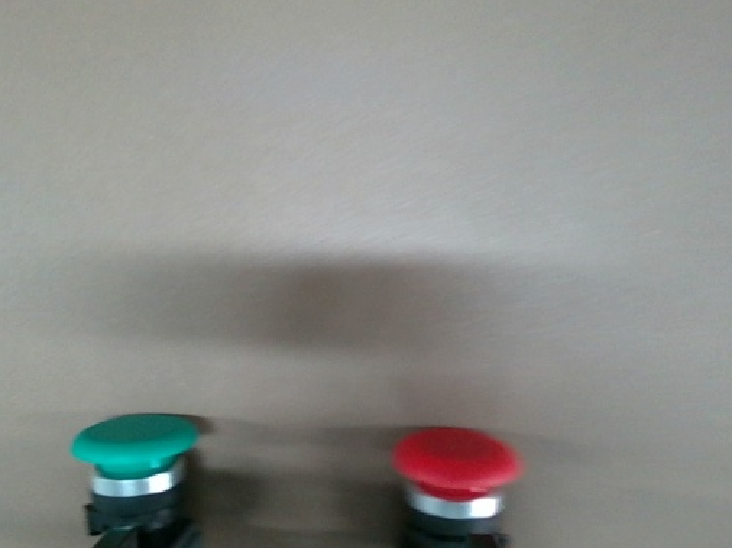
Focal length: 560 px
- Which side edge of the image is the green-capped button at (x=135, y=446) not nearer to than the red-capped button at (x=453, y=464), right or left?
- Right
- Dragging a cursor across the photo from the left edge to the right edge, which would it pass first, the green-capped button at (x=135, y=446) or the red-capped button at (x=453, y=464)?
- The green-capped button
